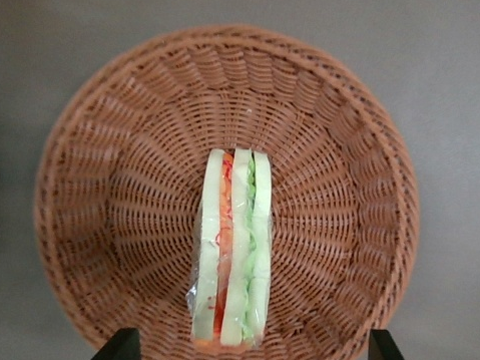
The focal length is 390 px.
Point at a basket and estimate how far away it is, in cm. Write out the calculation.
Location: (94, 207)
Edges: (91, 78), (362, 349)
Span in pixels = sqrt((362 - 91)^2 + (349 - 78)^2) = 383 px
Actual span ≈ 28.9 cm
Distance = focal length * actual span / span in pixels = 390 * 28.9 / 383 = 29.4 cm
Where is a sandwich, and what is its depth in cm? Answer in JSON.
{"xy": [230, 251], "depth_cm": 25.6}
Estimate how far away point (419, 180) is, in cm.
34.3
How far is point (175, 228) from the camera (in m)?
0.335
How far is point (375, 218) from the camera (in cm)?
31.9
